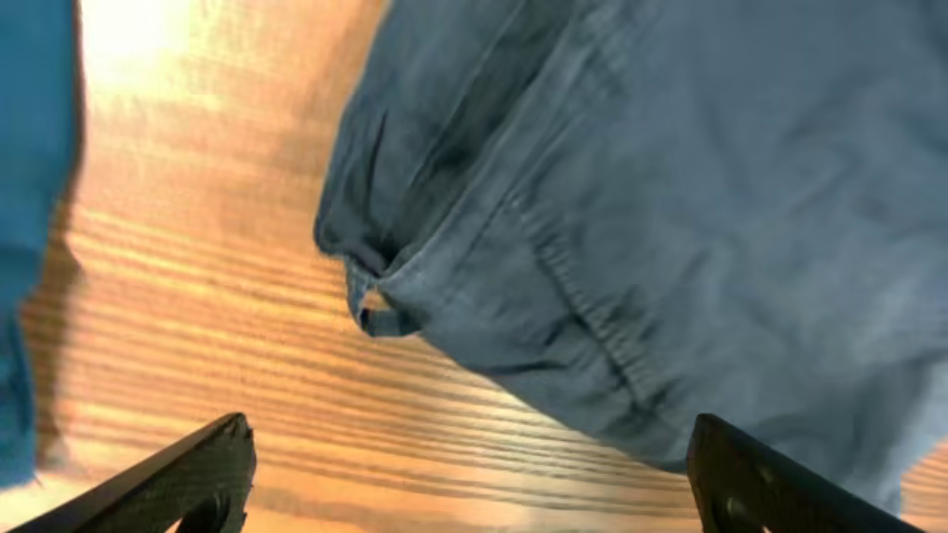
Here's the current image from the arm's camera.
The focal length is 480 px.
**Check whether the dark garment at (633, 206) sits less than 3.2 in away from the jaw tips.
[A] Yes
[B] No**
[B]

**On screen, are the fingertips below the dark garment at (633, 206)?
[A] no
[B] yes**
[B]

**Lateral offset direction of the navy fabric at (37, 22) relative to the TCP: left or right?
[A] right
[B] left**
[B]

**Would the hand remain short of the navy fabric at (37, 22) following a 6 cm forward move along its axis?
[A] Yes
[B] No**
[A]

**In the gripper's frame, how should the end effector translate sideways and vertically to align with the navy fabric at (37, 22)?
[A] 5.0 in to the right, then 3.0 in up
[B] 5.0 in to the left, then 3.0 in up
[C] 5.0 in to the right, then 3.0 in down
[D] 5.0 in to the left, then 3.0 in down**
[B]

